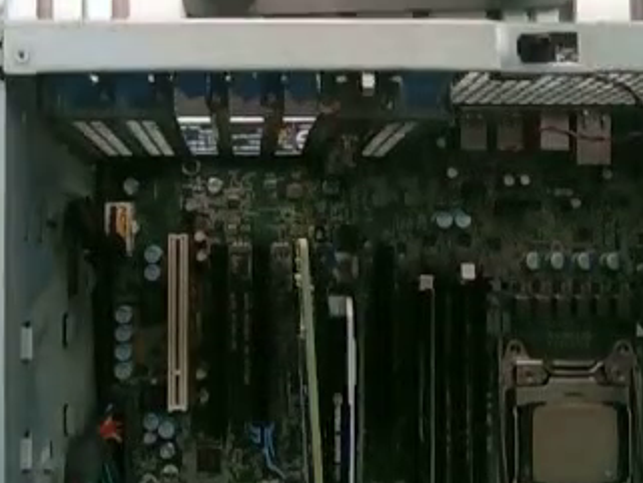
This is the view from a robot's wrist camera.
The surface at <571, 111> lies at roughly 383 millimeters from the camera.
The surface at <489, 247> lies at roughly 407 millimeters from the camera.
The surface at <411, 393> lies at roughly 400 millimeters from the camera.
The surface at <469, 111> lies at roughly 386 millimeters from the camera.
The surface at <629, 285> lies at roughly 414 millimeters from the camera.
